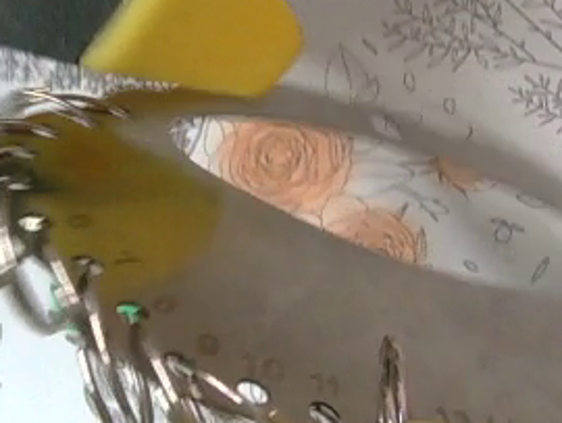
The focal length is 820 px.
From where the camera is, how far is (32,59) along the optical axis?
11.12 inches

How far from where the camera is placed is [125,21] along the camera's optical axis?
12.8cm

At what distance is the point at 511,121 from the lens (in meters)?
0.24

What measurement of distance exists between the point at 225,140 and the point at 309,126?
2.6cm

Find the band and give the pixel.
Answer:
(550, 365)

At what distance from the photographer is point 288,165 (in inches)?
9.78

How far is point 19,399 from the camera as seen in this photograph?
232 mm

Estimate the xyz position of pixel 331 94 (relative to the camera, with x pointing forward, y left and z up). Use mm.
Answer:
(257, -16, 37)

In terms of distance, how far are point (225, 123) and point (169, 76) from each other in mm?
121

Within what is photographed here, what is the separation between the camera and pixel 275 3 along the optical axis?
14.1 centimetres

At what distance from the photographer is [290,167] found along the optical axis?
0.25m

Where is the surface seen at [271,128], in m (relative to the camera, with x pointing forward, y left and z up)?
(0.255, 0.003, 0.026)

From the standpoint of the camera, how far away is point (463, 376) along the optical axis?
203 millimetres
